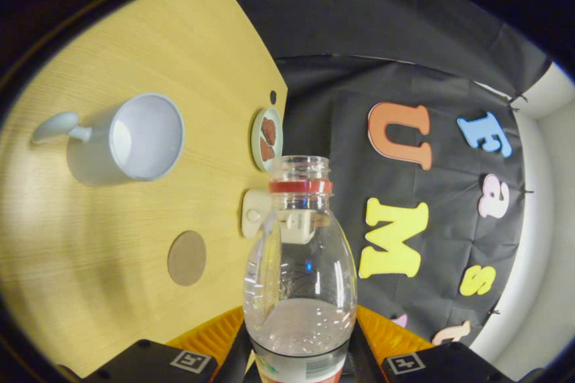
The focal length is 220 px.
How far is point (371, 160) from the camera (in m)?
0.78
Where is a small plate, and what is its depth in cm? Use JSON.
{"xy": [267, 139], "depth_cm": 57.6}
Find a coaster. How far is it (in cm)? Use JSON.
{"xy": [186, 258], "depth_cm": 33.0}
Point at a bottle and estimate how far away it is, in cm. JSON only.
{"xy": [300, 287], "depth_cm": 9.5}
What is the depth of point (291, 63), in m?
0.72
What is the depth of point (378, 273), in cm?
83.6
